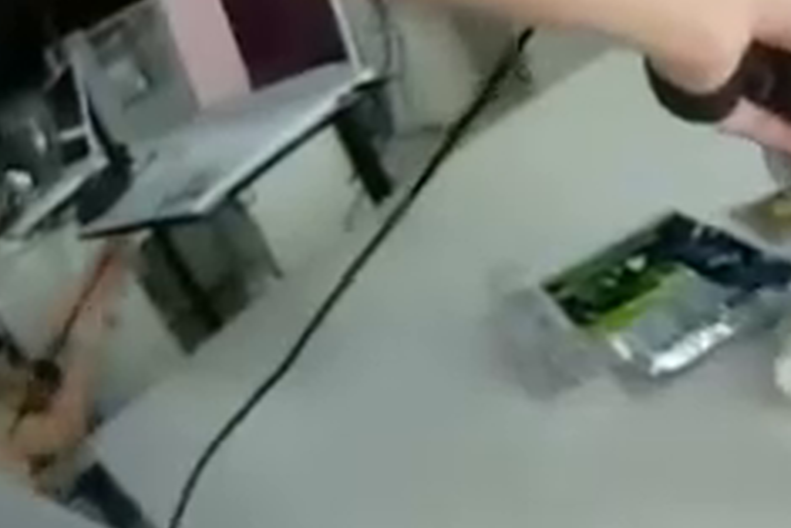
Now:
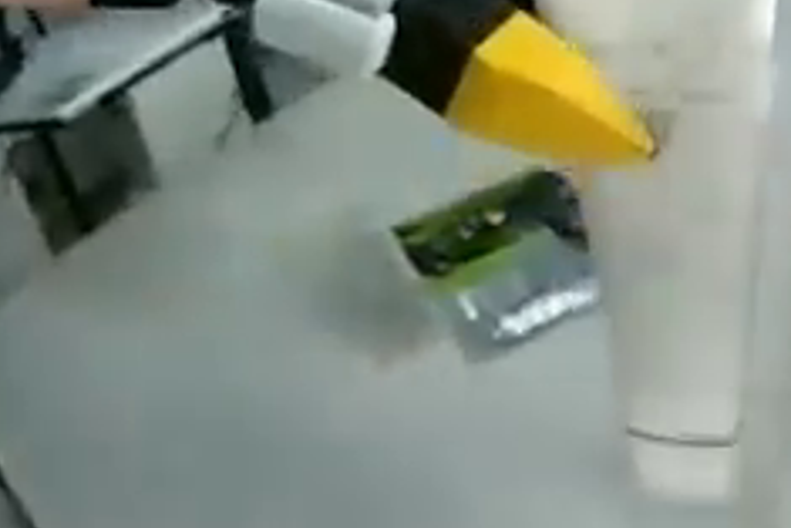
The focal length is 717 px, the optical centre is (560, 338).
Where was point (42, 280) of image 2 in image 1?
[179, 372]
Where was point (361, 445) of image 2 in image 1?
[537, 484]
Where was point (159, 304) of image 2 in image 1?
[315, 377]
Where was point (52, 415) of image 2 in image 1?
[219, 488]
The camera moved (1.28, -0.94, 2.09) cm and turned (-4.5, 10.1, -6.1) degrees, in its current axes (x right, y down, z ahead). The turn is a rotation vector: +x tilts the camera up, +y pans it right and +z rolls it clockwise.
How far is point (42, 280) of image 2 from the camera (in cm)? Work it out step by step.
In image 1: (179, 372)
Lens distortion: too large to triangulate
Depth by eye ~ 49.6 cm
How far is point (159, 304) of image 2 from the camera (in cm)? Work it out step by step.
In image 1: (315, 377)
Lens distortion: too large to triangulate
Depth by eye ~ 42.3 cm
